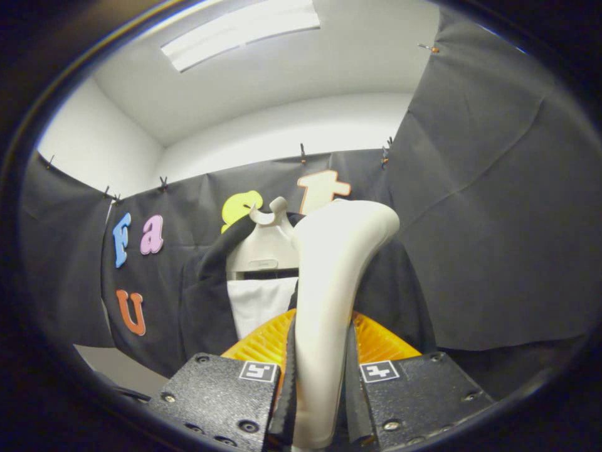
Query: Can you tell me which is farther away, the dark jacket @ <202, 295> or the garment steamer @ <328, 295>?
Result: The dark jacket.
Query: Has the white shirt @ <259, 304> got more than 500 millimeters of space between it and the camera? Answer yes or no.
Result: No.
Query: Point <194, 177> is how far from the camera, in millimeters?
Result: Point <194, 177> sits about 908 millimeters away.
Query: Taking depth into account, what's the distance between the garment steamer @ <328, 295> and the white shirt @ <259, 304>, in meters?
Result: Straight line: 0.181 meters.
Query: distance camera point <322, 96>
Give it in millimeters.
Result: It's roughly 1209 millimeters from the lens.
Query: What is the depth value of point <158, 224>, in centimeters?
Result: About 84.9 centimeters.
